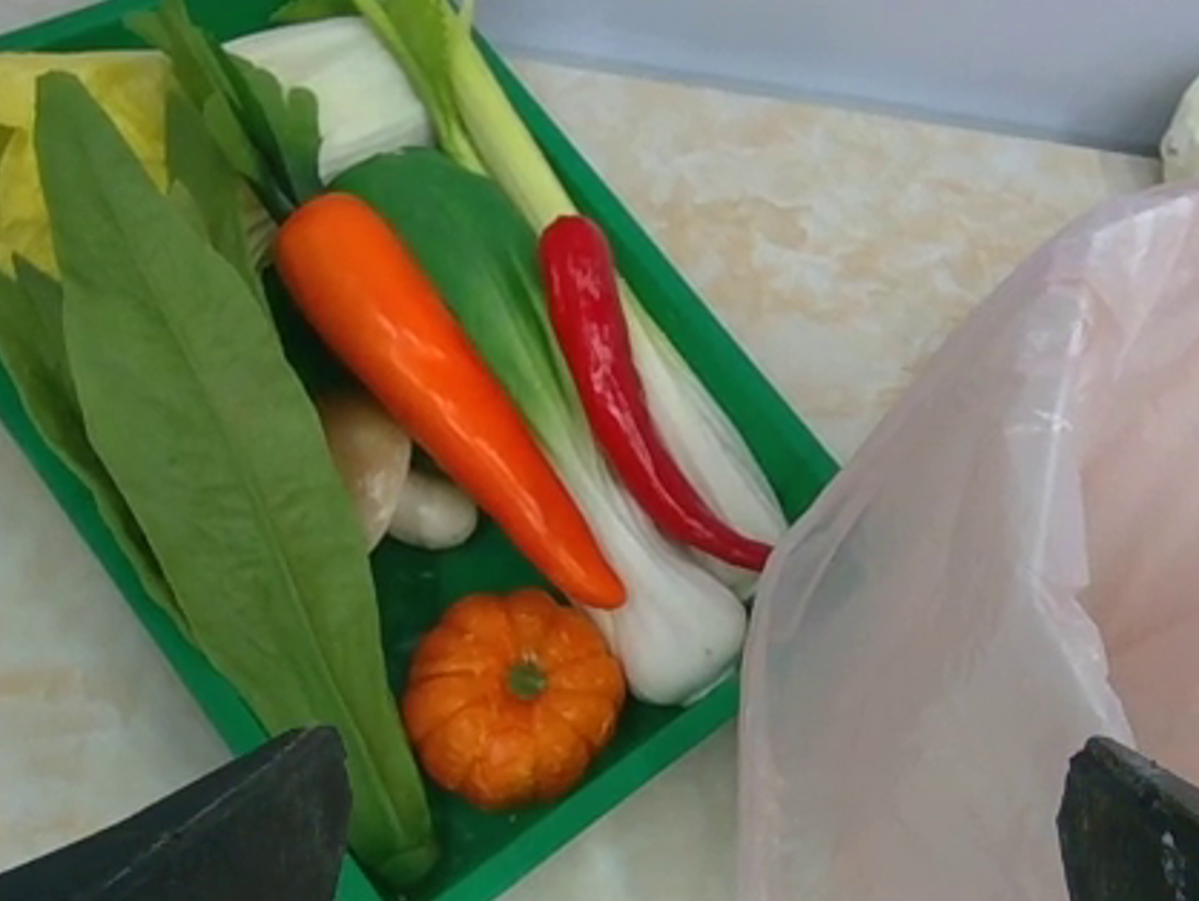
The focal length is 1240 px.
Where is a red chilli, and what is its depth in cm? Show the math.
Position in the image: (575, 251)
Edge pixels: (543, 230), (717, 557)
Apparent size = √((717 − 543)² + (557 − 230)²) = 370 px
Actual size ≈ 13.6 cm
Distance = focal length × actual size / apparent size = 1240 × 13.6 / 370 = 45.6 cm
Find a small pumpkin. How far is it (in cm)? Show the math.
Position in the image: (514, 695)
Edge pixels: (462, 795), (560, 600)
Apparent size = √((560 − 462)² + (795 − 600)²) = 218 px
Actual size ≈ 7.7 cm
Distance = focal length × actual size / apparent size = 1240 × 7.7 / 218 = 43.8 cm
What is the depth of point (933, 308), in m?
0.61
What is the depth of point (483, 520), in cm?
49.7
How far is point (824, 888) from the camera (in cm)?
31.2
